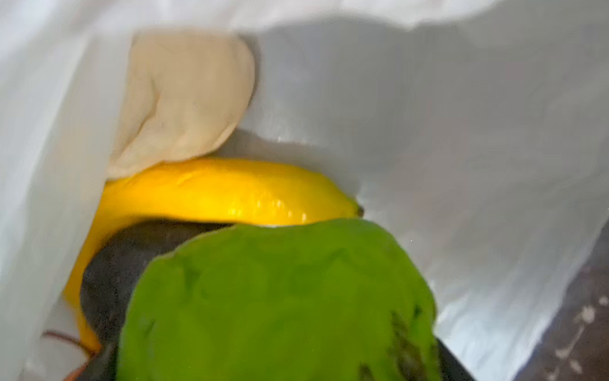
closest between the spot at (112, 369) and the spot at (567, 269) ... The spot at (112, 369)
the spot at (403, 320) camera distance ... 8.2 centimetres
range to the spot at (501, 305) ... 17.8 centimetres
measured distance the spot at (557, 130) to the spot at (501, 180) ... 2.8 centimetres
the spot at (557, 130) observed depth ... 16.2 centimetres
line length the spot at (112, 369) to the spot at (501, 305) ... 15.6 centimetres
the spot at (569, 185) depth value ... 16.4 centimetres
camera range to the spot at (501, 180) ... 17.1 centimetres
